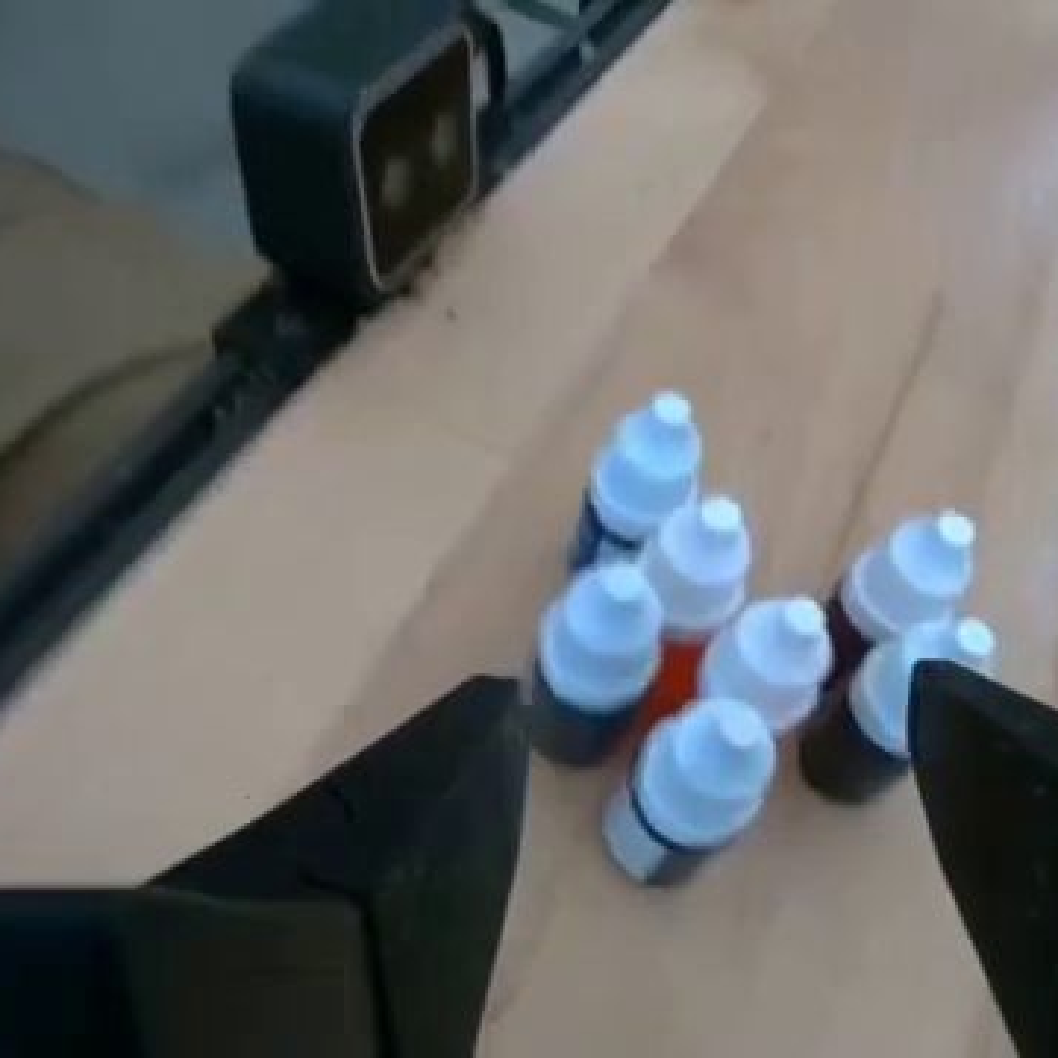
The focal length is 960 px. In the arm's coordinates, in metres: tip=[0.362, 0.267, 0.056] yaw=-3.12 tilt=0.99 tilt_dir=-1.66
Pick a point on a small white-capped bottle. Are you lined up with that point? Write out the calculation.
Small white-capped bottle: at (903, 586)
Spot straight below the gripper: (683, 767)
Gap right in the picture ≈ 0.037 m
Gap up in the picture ≈ 0.032 m
Picture right, in the arm's axes = (cos(yaw), sin(yaw)) = (cos(-3.12), sin(-3.12)) = (-1.000, -0.022)
Picture up, in the arm's axes = (-sin(yaw), cos(yaw)) = (0.022, -1.000)
Move = gap right × picture right + gap up × picture up = 0.037 × (-1.000, -0.022) + 0.032 × (0.022, -1.000) = (-0.036, -0.033) m
New position = tip + move = (0.362, 0.267) + (-0.036, -0.033) = (0.326, 0.234) m
Distance to move = √((-0.036)² + (-0.033)²) = 0.049 m
Lined up (within 0.02 m)? 0.049 ≥ 0.02, so no
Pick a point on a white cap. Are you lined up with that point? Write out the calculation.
White cap: at (765, 656)
Spot straight below the gripper: (683, 767)
Gap right in the picture ≈ 0.012 m
Gap up in the picture ≈ 0.017 m
Picture right, in the arm's axes = (cos(yaw), sin(yaw)) = (cos(-3.12), sin(-3.12)) = (-1.000, -0.022)
Picture up, in the arm's axes = (-sin(yaw), cos(yaw)) = (0.022, -1.000)
Move = gap right × picture right + gap up × picture up = 0.012 × (-1.000, -0.022) + 0.017 × (0.022, -1.000) = (-0.012, -0.017) m
New position = tip + move = (0.362, 0.267) + (-0.012, -0.017) = (0.350, 0.250) m
Distance to move = √((-0.012)² + (-0.017)²) = 0.021 m
Lined up (within 0.02 m)? 0.021 ≥ 0.02, so no
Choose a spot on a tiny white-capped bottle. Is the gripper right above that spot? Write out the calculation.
Tiny white-capped bottle: at (850, 753)
Spot straight below the gripper: (683, 767)
Gap right in the picture ≈ 0.033 m
Gap up in the picture ≈ 0.013 m
Picture right, in the arm's axes = (cos(yaw), sin(yaw)) = (cos(-3.12), sin(-3.12)) = (-1.000, -0.022)
Picture up, in the arm's axes = (-sin(yaw), cos(yaw)) = (0.022, -1.000)
Move = gap right × picture right + gap up × picture up = 0.033 × (-1.000, -0.022) + 0.013 × (0.022, -1.000) = (-0.033, -0.014) m
New position = tip + move = (0.362, 0.267) + (-0.033, -0.014) = (0.329, 0.253) m
Distance to move = √((-0.033)² + (-0.014)²) = 0.036 m
Lined up (within 0.02 m)? 0.036 ≥ 0.02, so no
